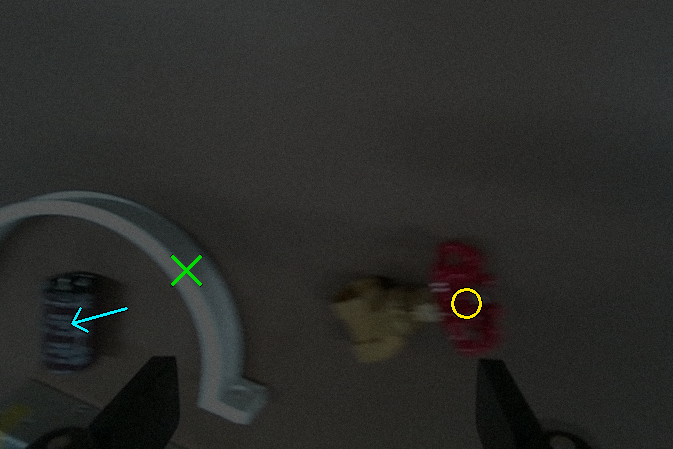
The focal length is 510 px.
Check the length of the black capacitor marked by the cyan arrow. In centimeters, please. It's about 5.1 centimetres long.
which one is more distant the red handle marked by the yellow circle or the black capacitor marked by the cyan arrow It's the black capacitor.
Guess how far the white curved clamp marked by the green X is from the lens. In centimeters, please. Its depth is about 24.3 centimetres.
